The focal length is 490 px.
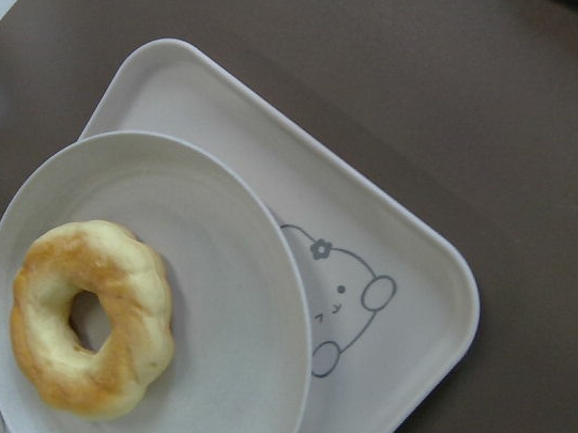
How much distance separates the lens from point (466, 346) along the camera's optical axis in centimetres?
20.6

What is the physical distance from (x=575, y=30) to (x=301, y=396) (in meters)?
0.195

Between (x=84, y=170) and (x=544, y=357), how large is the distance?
0.243 m

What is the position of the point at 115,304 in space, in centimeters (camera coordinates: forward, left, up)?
(24.9, 8.8, -4.4)

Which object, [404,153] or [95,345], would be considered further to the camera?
[95,345]

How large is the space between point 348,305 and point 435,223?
5.4 centimetres

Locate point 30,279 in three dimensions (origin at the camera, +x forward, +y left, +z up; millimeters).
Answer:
(271, 142, -35)

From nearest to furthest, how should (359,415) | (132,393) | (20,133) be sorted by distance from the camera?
(359,415), (132,393), (20,133)

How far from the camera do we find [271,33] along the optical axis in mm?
244

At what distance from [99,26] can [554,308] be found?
0.277 meters

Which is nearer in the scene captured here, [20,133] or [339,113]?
[339,113]

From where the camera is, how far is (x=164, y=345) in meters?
0.250

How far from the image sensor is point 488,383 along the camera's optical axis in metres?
0.209

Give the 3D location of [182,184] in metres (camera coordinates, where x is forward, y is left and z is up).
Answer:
(0.262, 0.057, 0.017)

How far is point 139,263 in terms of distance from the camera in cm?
25.0

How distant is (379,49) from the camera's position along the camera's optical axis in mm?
223

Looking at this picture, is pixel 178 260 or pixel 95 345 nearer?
pixel 178 260

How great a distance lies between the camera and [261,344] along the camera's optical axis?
0.809ft

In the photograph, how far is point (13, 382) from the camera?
0.302 meters

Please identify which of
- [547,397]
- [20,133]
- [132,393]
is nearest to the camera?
[547,397]

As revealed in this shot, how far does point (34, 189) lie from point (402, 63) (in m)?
0.214

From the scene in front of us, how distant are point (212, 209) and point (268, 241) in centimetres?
3.6

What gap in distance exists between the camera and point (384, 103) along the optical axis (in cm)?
22.3
